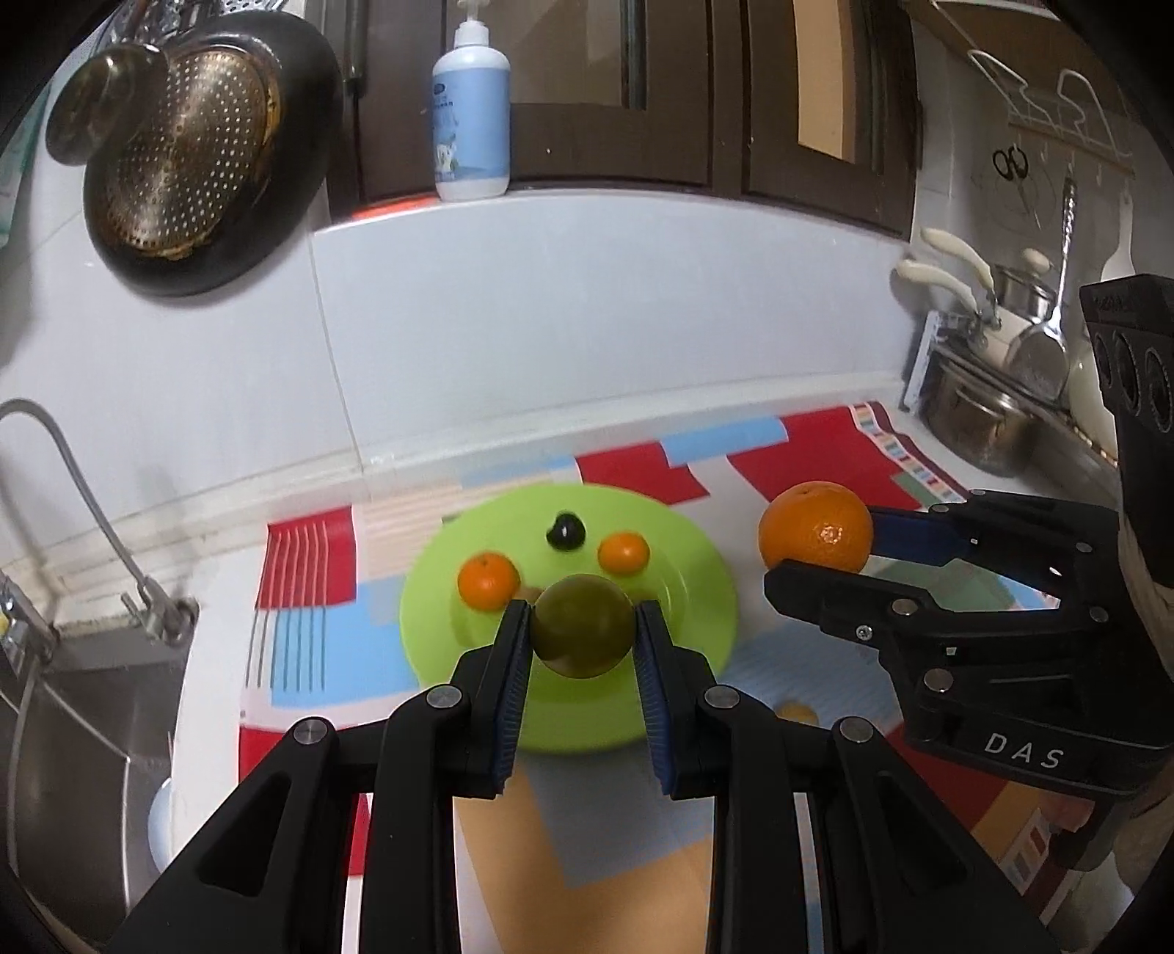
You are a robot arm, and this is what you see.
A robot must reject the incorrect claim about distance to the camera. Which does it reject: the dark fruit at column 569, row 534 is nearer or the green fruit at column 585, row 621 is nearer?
the dark fruit is nearer
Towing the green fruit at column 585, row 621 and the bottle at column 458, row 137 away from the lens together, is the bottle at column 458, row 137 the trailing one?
no
